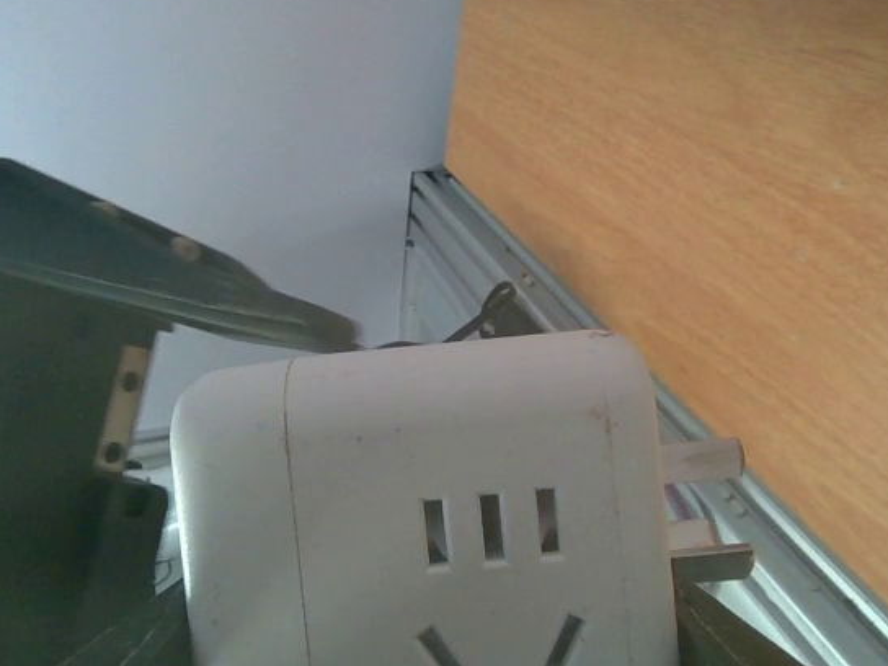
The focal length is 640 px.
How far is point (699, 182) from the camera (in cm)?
29.5
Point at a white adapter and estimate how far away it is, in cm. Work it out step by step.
Location: (426, 528)
Opposite edges: (186, 590), (666, 547)
Apparent size = sqrt((666 - 186)^2 + (590 - 547)^2) = 482 px
Actual size ≈ 5.5 cm
Depth = focal length * actual size / apparent size = 640 * 5.5 / 482 = 7.3 cm
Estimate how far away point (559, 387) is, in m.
0.074
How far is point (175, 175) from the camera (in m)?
0.554
